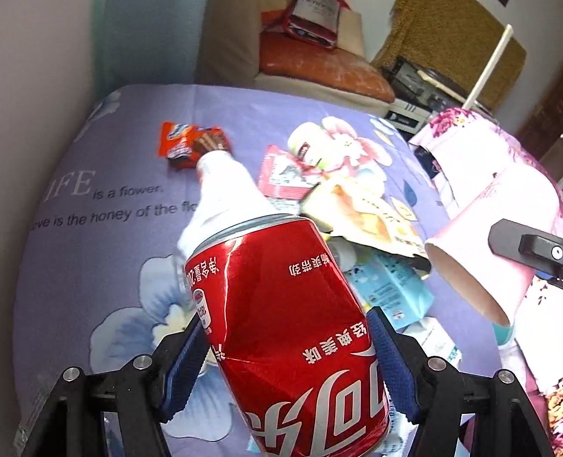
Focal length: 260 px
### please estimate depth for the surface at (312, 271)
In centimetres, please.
I'd estimate 9.6 centimetres.

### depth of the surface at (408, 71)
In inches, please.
Depth: 59.2 inches.

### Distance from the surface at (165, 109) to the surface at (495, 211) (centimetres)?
Roughly 43.8 centimetres in a straight line.

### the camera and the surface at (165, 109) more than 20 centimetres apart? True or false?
true

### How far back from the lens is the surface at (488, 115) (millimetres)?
1330 millimetres or so.

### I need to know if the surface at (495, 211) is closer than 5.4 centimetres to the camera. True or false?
false

